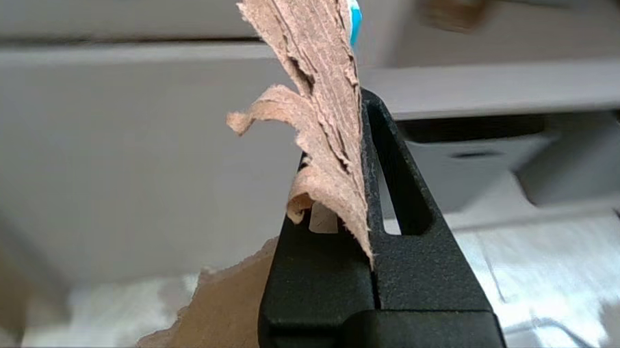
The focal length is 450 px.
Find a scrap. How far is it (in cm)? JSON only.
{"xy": [450, 10], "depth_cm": 61.1}
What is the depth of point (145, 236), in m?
0.634
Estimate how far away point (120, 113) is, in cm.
40.2
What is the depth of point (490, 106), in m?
0.537
